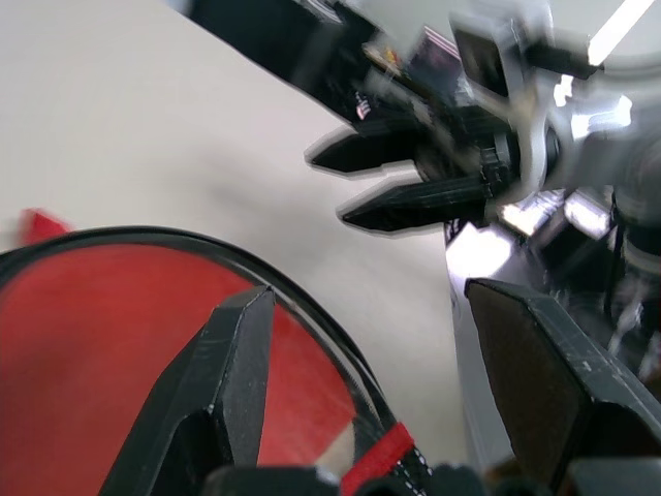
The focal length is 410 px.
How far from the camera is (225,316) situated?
7.8 centimetres

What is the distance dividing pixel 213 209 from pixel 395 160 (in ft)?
0.409

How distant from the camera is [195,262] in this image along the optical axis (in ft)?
0.667

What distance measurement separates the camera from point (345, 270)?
0.312 meters

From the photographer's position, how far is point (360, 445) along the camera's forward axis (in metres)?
0.181

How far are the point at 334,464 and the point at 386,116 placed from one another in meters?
0.199

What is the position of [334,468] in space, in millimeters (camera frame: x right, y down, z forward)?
(2, 89, 166)

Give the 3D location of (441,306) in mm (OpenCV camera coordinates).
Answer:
(97, 48, 355)

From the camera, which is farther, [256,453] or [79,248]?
[79,248]

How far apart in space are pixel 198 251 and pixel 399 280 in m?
0.188

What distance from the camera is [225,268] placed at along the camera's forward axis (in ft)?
0.694

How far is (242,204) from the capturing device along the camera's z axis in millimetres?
301

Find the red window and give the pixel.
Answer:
(124,341)

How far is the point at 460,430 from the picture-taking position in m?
0.248

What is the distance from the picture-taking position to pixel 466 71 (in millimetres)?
223

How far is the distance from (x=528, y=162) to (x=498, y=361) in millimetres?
157

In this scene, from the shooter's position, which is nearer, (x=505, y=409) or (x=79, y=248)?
(x=505, y=409)

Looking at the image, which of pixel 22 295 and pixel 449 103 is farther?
pixel 449 103
